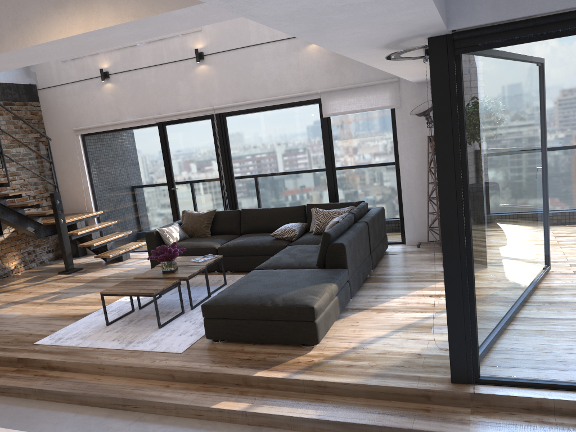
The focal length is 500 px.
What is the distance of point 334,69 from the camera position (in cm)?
650

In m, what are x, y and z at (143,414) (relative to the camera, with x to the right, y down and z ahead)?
(-1.03, 1.36, 3.56)

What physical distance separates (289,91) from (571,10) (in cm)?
462

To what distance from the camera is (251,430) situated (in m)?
3.20

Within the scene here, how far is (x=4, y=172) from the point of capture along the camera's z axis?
7.72 meters

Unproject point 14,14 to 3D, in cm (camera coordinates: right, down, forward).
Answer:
(-139, -106, 253)

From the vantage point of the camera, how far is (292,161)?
7.07 metres

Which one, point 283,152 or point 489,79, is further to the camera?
point 283,152

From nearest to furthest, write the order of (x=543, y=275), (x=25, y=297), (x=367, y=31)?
(x=367, y=31)
(x=543, y=275)
(x=25, y=297)

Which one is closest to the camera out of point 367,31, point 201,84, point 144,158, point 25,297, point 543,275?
point 367,31

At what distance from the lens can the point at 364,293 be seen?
16.1 feet

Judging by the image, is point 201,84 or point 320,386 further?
point 201,84

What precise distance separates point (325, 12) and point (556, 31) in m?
1.34

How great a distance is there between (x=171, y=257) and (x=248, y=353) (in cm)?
173

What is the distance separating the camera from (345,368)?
3443mm

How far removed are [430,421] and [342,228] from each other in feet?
7.84

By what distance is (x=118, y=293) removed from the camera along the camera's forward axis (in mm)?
4734

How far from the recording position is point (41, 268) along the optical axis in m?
8.04

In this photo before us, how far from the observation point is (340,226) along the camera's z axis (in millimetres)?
4956

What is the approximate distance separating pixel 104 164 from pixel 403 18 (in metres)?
7.08

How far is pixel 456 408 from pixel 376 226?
3.06 meters

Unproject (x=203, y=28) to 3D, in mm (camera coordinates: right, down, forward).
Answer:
(-1188, -2750, 7045)

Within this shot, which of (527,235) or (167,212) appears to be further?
(167,212)
